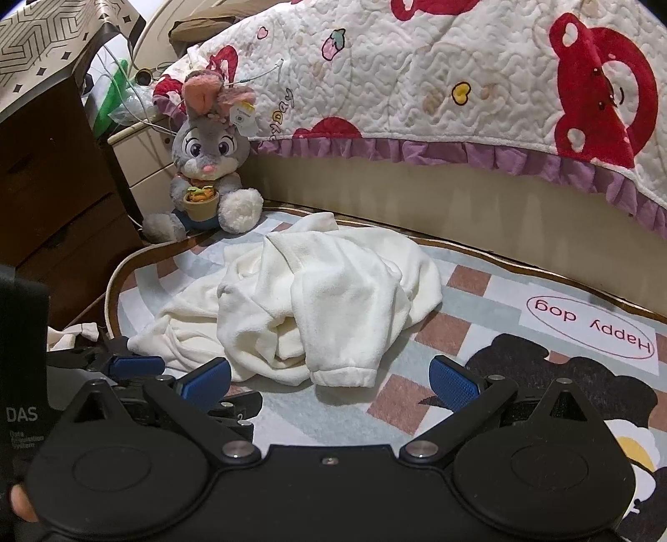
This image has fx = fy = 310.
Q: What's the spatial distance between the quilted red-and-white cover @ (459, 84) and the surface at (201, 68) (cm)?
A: about 79.2 centimeters
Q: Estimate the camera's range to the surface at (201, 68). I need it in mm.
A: about 743 millimeters
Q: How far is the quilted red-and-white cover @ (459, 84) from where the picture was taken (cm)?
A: about 38.6 centimeters
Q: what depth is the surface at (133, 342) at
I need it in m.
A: about 0.481 meters
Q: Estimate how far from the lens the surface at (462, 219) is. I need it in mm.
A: about 555 millimeters
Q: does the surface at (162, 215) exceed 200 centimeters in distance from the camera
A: no
